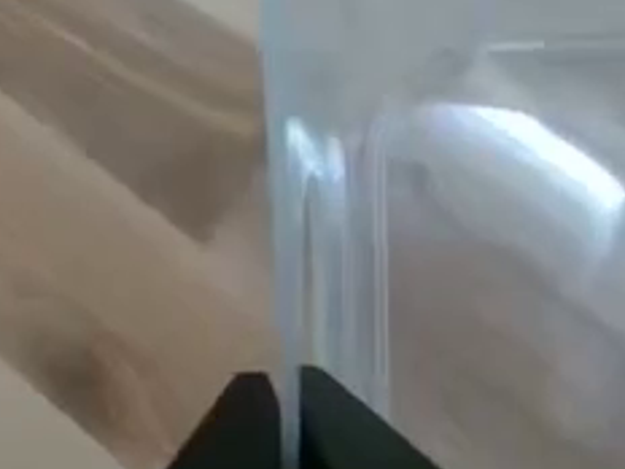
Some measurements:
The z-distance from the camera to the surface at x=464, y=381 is one hundred sixty-two millimetres.
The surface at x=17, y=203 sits one hundred seventy-two millimetres from the camera.
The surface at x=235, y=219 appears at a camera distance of one hundred sixty-eight millimetres.
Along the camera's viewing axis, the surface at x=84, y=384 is one hundred sixty-eight millimetres out.
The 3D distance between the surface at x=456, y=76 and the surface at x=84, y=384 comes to ninety-one millimetres.
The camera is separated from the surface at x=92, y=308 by one hundred sixty-nine millimetres.
